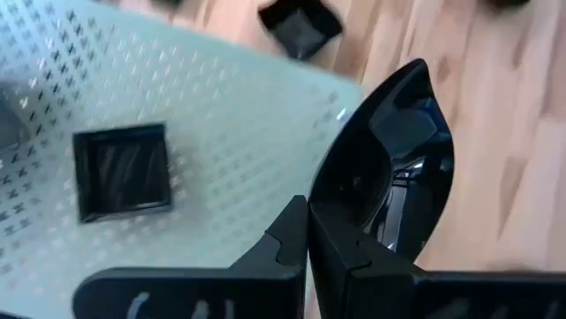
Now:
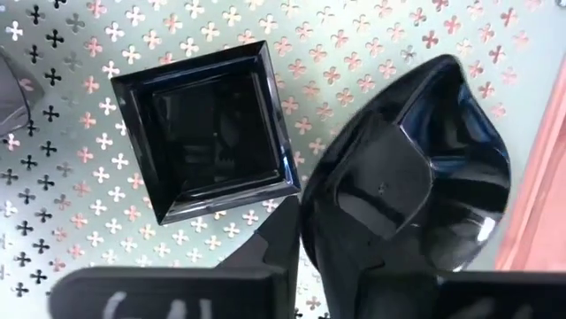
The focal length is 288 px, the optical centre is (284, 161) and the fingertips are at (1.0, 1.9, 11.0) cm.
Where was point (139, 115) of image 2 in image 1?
[85, 156]
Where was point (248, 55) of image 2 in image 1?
[156, 129]
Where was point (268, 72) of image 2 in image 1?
[166, 139]
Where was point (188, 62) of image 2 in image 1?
[121, 130]
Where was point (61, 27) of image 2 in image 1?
[53, 102]
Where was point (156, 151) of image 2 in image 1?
[90, 179]
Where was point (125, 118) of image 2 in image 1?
[76, 156]
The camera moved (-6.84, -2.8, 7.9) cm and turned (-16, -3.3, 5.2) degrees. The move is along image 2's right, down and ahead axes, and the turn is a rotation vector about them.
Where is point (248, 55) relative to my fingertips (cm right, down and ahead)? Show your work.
Same point in image 1: (156, 129)
Lens distortion: small
Corrected for the turn = (156, 129) rotated by (16, 3.3, -5.2) degrees = (161, 57)
Disparity in x = 161 − 248 = -87 px
Pixels from centre = 161 − 284 = -123 px
Depth = (focal length × move right − pixels from centre × move ahead) ÷ disparity = (288 × (-6.84) − (-123) × 7.9) ÷ (-87) = (-1969.92 − (-971.7)) ÷ (-87) = -998.22 ÷ (-87) = 11.5 cm
Right of the camera = (x − centre x) × depth ÷ focal length = (248 − 284) × 11.5 ÷ 288 = -1.4 cm
Down from the camera = (y − centre y) × depth ÷ focal length = (55 − 161) × 11.5 ÷ 288 = -4.2 cm
Offset = (right, down, depth) − fingertips = (-1.4, -4.2, 11.5) − (1.0, 1.9, 11.0) = (-2.4, -6.1, 0.5) cm
Between the fingers? no
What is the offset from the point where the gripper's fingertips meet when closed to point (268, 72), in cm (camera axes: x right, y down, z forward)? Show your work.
Same point in image 1: (166, 139)
Lens distortion: small
Corrected for the turn = (166, 139) rotated by (16, 3.3, -5.2) degrees = (174, 66)
Disparity in x = 174 − 268 = -94 px
Pixels from centre = 174 − 284 = -110 px
Depth = (focal length × move right − pixels from centre × move ahead) ÷ disparity = (288 × (-6.84) − (-110) × 7.9) ÷ (-94) = (-1969.92 − (-869)) ÷ (-94) = -1100.92 ÷ (-94) = 11.7 cm
Right of the camera = (x − centre x) × depth ÷ focal length = (268 − 284) × 11.7 ÷ 288 = -0.6 cm
Down from the camera = (y − centre y) × depth ÷ focal length = (72 − 161) × 11.7 ÷ 288 = -3.6 cm
Offset = (right, down, depth) − fingertips = (-0.6, -3.6, 11.7) − (1.0, 1.9, 11.0) = (-1.6, -5.5, 0.7) cm
Between the fingers? no
